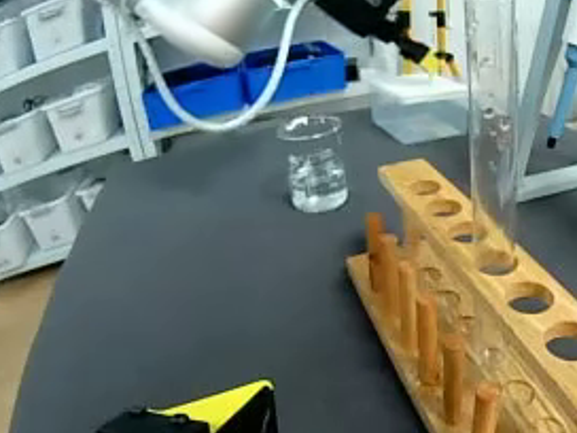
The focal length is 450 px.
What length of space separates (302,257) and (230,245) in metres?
0.082

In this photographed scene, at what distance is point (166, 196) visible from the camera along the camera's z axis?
576 mm

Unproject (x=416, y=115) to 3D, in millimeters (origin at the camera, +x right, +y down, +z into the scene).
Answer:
(160, -130, 547)

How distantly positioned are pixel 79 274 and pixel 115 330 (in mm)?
127

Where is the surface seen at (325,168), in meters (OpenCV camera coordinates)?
(0.035, -0.046, 0.433)

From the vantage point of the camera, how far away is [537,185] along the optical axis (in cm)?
39.2

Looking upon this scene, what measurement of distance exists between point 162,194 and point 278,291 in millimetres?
299

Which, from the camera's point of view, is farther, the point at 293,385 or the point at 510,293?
the point at 293,385

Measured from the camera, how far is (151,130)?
1820 millimetres

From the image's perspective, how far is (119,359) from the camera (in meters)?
0.321

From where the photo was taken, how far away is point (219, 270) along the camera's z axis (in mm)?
401

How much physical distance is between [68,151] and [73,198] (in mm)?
273

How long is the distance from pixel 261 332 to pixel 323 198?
0.566 ft

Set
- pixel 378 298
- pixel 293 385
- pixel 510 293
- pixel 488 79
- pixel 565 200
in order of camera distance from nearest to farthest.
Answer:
pixel 488 79, pixel 510 293, pixel 293 385, pixel 378 298, pixel 565 200

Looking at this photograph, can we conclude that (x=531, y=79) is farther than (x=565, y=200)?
No

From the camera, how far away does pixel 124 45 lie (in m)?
1.660

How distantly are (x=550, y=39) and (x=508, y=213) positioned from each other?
0.248 metres

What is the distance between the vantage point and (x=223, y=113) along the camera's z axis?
5.918 feet

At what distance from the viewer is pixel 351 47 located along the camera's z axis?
2283 mm

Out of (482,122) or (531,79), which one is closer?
(482,122)

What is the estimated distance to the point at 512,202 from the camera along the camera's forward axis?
0.178 m

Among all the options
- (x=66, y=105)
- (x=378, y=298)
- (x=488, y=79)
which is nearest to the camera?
(x=488, y=79)

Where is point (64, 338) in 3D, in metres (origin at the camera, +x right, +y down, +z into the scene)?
(-0.210, 0.101, 0.359)
